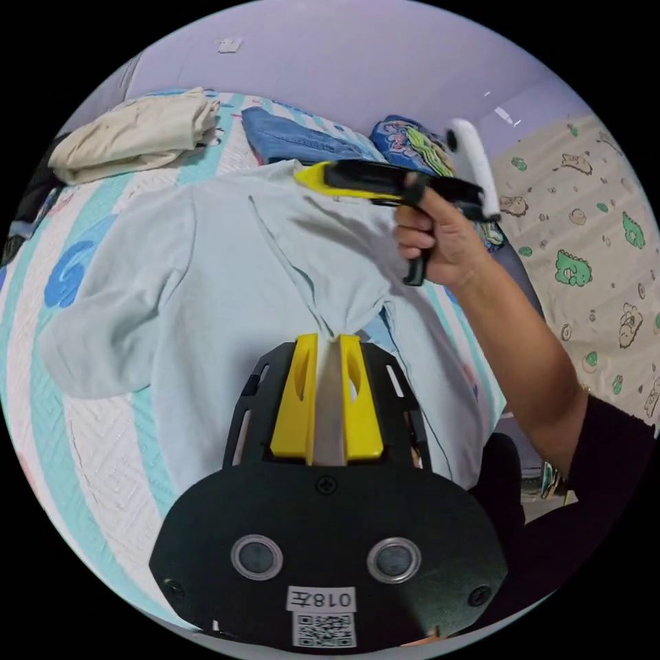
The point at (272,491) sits 4.4 cm from the camera.
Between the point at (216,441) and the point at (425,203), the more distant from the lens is the point at (425,203).
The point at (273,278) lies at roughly 21.4 cm from the camera.
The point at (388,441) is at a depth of 6.4 cm.
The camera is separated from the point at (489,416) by 40.5 cm.
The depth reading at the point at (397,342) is 28.0 cm.
